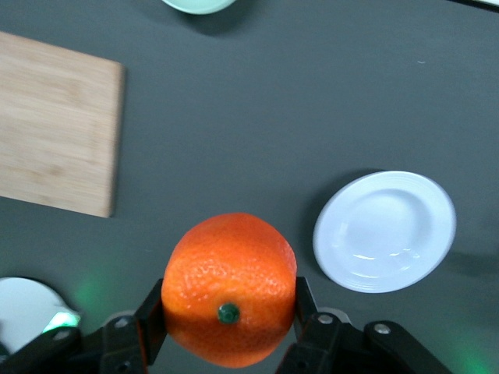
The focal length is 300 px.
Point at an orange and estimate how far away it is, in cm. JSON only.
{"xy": [229, 287], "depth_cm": 12.1}
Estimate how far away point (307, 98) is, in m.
0.437
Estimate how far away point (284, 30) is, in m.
0.406
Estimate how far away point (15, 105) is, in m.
0.422
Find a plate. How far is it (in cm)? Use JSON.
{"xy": [384, 231], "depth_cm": 50.2}
